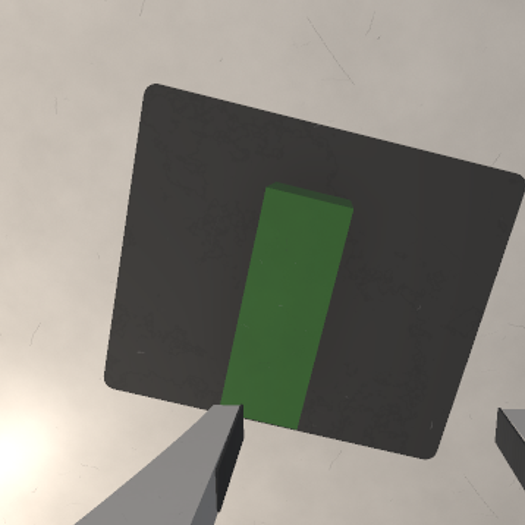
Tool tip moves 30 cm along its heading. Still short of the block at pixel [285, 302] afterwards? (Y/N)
N.

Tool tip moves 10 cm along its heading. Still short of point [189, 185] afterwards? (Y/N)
Y.

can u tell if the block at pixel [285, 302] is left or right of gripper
Left.

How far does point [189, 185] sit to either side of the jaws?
11.1 cm to the left.

